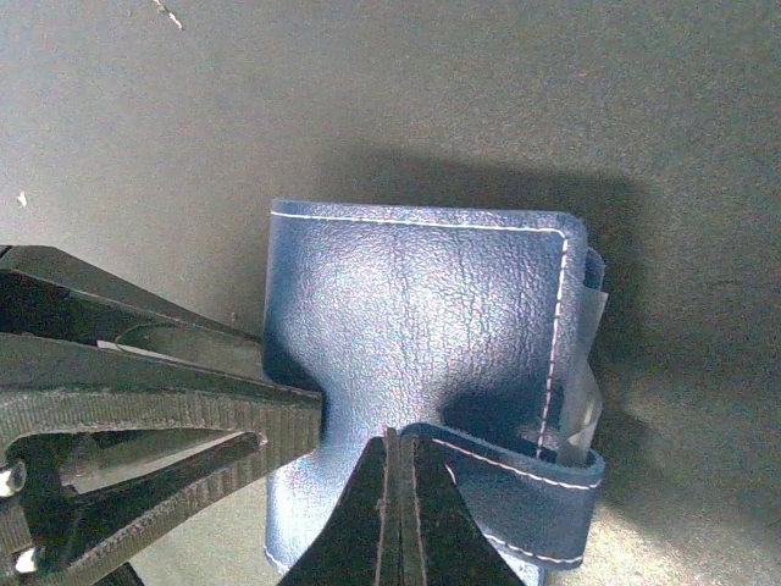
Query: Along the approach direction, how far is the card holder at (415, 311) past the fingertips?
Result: 18 mm
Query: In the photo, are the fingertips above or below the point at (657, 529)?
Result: above
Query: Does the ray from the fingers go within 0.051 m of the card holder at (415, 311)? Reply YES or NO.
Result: YES
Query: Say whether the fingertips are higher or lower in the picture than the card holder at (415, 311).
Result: lower
